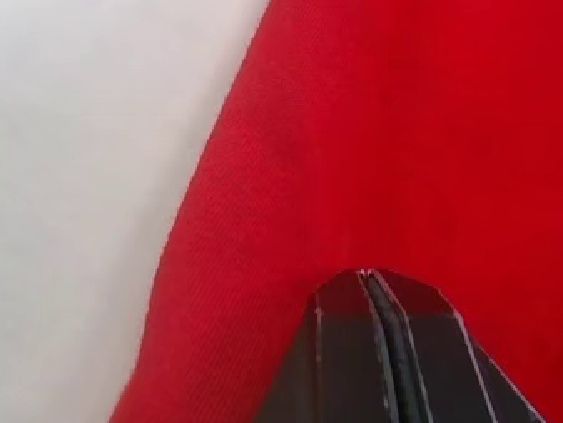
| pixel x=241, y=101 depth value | 9.7 cm |
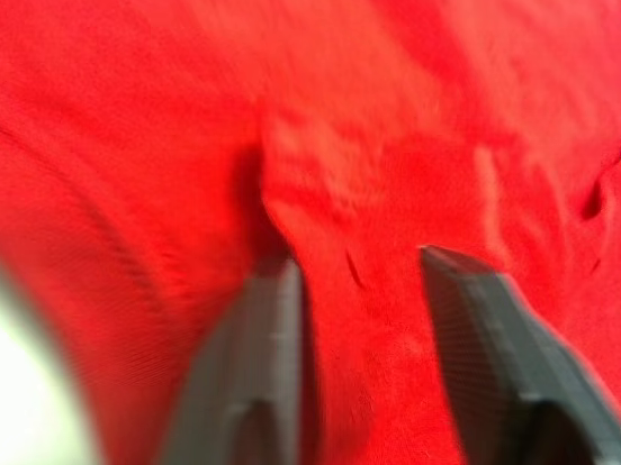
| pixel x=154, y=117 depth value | 10.0 cm |
